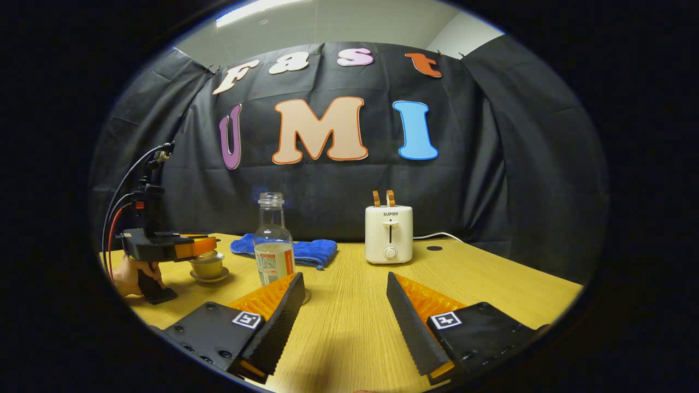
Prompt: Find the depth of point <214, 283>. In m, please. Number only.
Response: 0.255

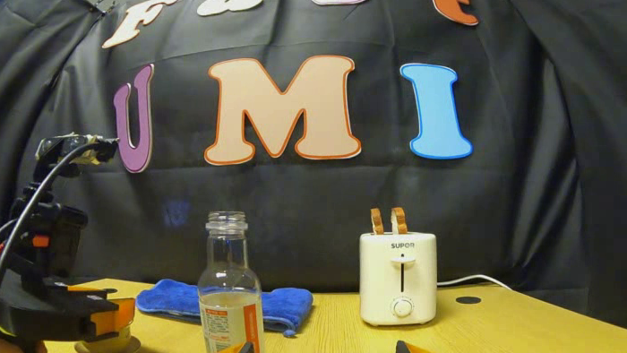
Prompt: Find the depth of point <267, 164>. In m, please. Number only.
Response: 0.718

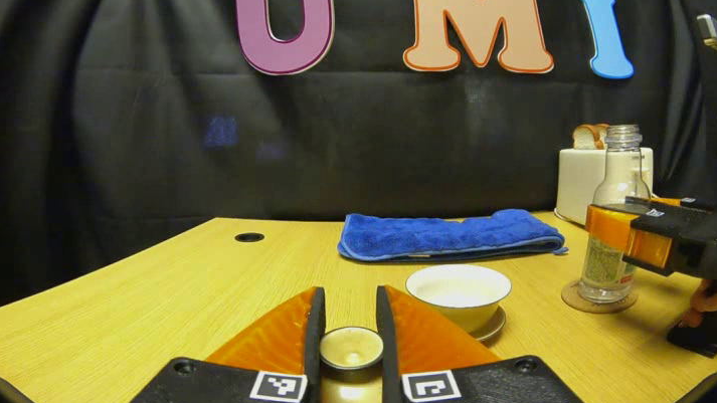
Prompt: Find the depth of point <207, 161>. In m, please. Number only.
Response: 0.640

